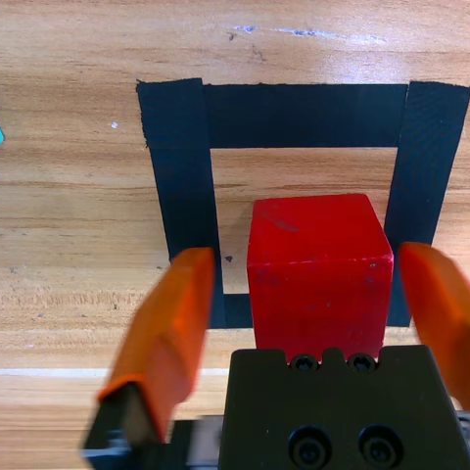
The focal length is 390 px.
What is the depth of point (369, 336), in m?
0.12
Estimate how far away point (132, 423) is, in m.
0.08
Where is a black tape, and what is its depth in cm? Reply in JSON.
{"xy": [191, 117], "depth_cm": 12.2}
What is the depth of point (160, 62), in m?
0.11
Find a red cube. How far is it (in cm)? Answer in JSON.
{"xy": [319, 257], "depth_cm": 11.1}
